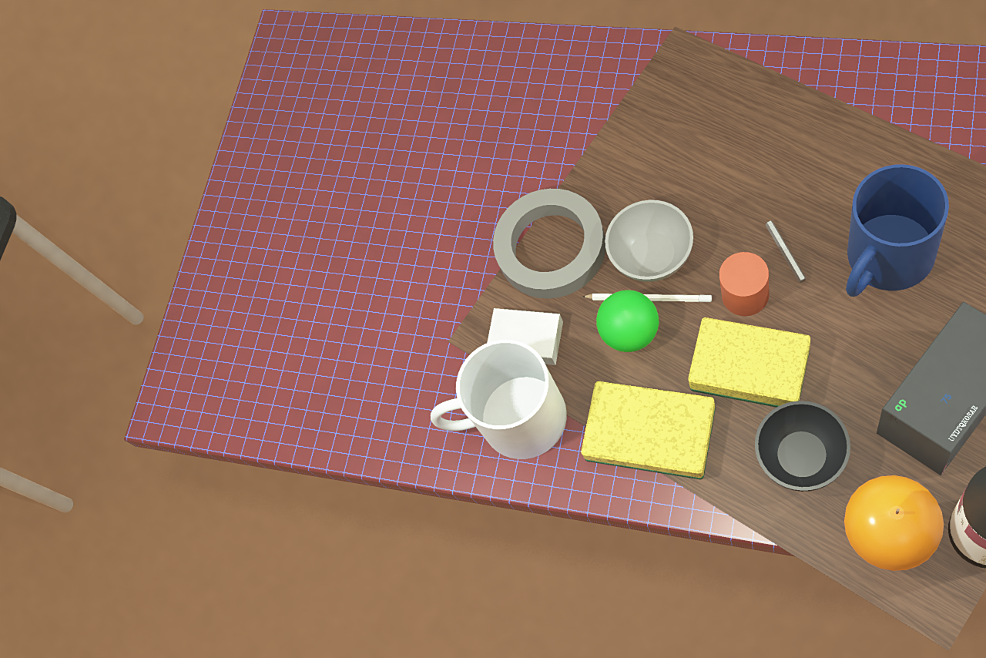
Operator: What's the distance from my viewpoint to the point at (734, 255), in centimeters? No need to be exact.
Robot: about 115 cm
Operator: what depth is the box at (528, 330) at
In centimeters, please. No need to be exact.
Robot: about 120 cm
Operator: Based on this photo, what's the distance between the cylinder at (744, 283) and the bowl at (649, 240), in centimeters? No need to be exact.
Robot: about 13 cm
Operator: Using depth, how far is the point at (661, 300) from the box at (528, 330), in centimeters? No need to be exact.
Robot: about 14 cm
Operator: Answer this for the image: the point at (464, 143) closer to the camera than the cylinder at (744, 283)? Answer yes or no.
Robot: no
